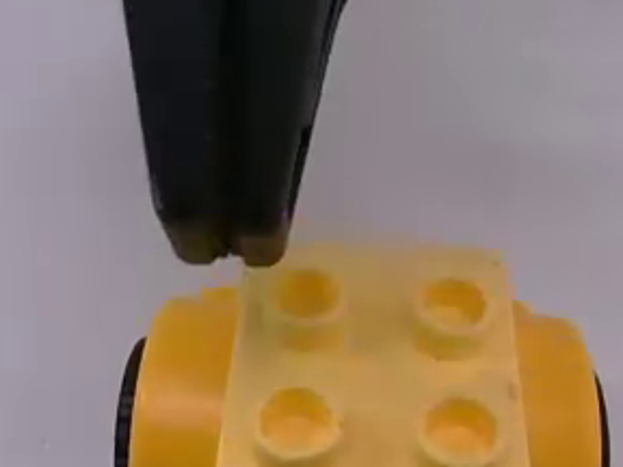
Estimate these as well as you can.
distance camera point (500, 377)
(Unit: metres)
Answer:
Its depth is about 0.090 metres.
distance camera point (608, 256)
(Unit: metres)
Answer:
Its depth is about 0.158 metres.
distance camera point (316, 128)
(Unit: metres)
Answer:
Its depth is about 0.185 metres.
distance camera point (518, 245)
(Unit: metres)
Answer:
Its depth is about 0.160 metres.
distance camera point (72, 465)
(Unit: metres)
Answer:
Its depth is about 0.126 metres.
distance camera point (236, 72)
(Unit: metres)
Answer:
Its depth is about 0.067 metres.
